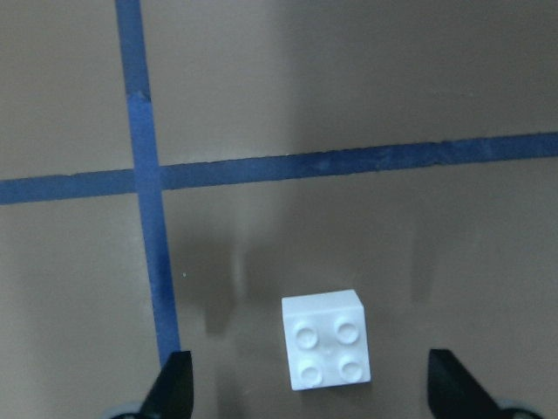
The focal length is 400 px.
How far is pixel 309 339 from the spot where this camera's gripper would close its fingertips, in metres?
0.008

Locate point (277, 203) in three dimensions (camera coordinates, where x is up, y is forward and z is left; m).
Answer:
(0.003, 0.178, 0.002)

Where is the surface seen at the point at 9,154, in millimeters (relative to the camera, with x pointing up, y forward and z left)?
(24, 175, 118)

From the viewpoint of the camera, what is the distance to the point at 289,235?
181 mm

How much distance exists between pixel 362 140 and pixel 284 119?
1.36 inches

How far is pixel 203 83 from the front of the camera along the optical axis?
171mm

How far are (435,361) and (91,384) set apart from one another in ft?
0.51

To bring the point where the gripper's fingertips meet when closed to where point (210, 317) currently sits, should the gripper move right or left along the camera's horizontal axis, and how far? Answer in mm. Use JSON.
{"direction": "left", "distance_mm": 45}

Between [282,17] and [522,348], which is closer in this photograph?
[282,17]

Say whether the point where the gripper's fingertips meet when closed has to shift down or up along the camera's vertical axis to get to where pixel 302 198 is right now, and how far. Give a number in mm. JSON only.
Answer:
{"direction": "up", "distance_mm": 63}

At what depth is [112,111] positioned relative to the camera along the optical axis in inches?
6.79

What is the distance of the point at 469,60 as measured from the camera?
0.560ft

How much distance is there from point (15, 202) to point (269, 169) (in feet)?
0.37

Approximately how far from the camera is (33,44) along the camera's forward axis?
0.555ft

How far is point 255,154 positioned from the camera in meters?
0.17

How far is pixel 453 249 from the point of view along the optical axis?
182 millimetres

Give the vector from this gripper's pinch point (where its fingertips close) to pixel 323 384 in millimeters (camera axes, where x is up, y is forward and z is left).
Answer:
(-12, 3, -5)

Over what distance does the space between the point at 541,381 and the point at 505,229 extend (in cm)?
7.7

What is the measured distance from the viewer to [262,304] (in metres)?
0.19

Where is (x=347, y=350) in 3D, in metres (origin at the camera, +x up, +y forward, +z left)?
(-0.056, 0.164, -0.027)

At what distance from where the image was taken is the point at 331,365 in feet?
0.54

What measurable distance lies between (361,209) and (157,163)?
0.09 m

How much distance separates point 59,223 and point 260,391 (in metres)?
0.12
